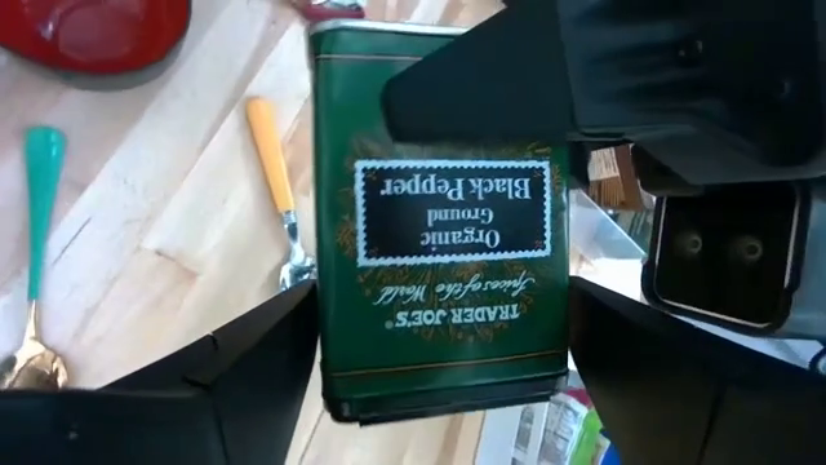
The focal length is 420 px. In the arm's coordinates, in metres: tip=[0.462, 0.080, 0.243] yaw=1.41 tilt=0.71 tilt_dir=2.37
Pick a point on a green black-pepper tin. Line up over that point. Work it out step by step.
Green black-pepper tin: pixel (436, 221)
Going straight down, the gripper lands at: (451, 302)
Gap right in the image ≈ -0.016 m
Gap up in the image ≈ 0.016 m
Image right, in the arm's axes = (cos(yaw), sin(yaw)) = (cos(1.41), sin(1.41)) = (0.160, 0.987)
Image up, in the arm's axes = (-sin(yaw), cos(yaw)) = (-0.987, 0.160)
Move = gap right × image right + gap up × image up = -0.016 × (0.160, 0.987) + 0.016 × (-0.987, 0.160) = (-0.018, -0.013) m
Goal = tip + move = (0.462, 0.080) + (-0.018, -0.013) = (0.444, 0.067) m
Length of the move = √((-0.018)² + (-0.013)²) = 0.022 m
Lined up to begin with (within 0.02 m)? 0.022 ≥ 0.02, so no
